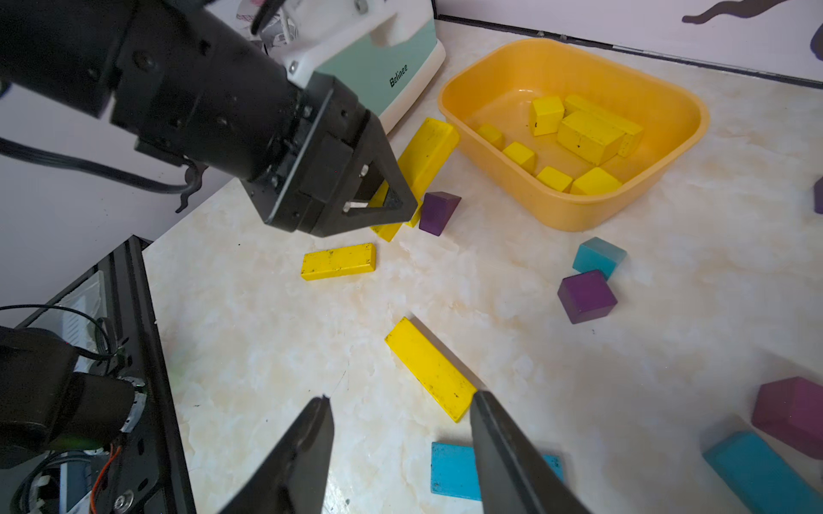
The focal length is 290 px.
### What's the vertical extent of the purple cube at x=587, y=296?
Approximately 0.030 m.

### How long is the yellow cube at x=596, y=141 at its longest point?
Approximately 0.065 m.

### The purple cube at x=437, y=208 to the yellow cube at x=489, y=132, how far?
Approximately 0.113 m.

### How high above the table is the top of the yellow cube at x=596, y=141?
Approximately 0.032 m.

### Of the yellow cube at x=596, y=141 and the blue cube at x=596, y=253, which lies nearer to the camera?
The blue cube.

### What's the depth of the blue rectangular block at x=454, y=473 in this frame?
Approximately 0.211 m.

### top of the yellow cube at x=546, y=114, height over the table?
Approximately 0.033 m.

